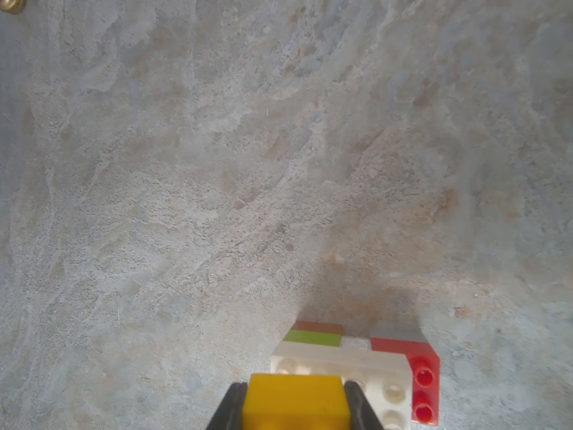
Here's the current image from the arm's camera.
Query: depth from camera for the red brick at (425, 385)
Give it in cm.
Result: ~12.5 centimetres
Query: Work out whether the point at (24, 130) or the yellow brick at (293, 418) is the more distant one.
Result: the point at (24, 130)
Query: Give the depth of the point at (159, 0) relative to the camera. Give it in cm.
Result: ~23.0 centimetres
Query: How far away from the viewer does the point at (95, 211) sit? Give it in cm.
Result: ~23.6 centimetres
